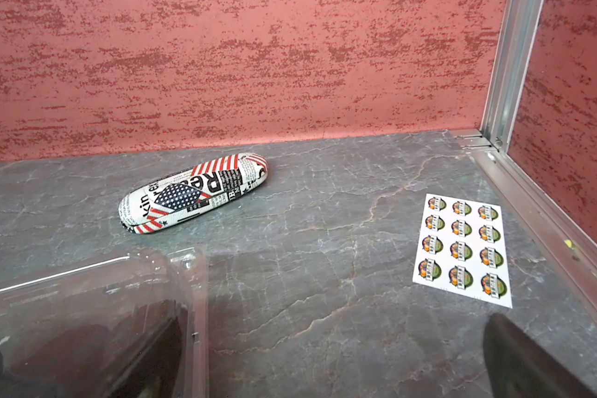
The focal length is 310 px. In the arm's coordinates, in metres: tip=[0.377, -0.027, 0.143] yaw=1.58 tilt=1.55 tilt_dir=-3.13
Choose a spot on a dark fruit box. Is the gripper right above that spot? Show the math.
Dark fruit box: pixel (46, 344)
Going straight down, the gripper lands: below the image
Error right in the image ≈ -0.226 m
Error up in the image ≈ 0.086 m
Image right, in the arm's axes = (cos(yaw), sin(yaw)) = (cos(1.58), sin(1.58)) = (-0.009, 1.000)
Image up, in the arm's axes = (-sin(yaw), cos(yaw)) = (-1.000, -0.009)
Move = error right * image right + error up * image up = -0.226 * (-0.009, 1.000) + 0.086 * (-1.000, -0.009) = (-0.084, -0.227) m
New position = tip + move = (0.377, -0.027) + (-0.084, -0.227) = (0.293, -0.254) m
Length of the move = sqrt((-0.084)^2 + (-0.227)^2) = 0.242 m
Lined up (within 0.02 m)? 0.242 >= 0.02, so no
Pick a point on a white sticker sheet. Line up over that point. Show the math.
White sticker sheet: pixel (462, 251)
Going straight down, the gripper lands: below the image
Error right in the image ≈ 0.112 m
Error up in the image ≈ 0.158 m
Image right, in the arm's axes = (cos(yaw), sin(yaw)) = (cos(1.58), sin(1.58)) = (-0.009, 1.000)
Image up, in the arm's axes = (-sin(yaw), cos(yaw)) = (-1.000, -0.009)
Move = error right * image right + error up * image up = 0.112 * (-0.009, 1.000) + 0.158 * (-1.000, -0.009) = (-0.159, 0.111) m
New position = tip + move = (0.377, -0.027) + (-0.159, 0.111) = (0.218, 0.084) m
Length of the move = sqrt((-0.159)^2 + 0.111^2) = 0.194 m
Already lined up (within 0.02 m)? 0.194 >= 0.02, so no
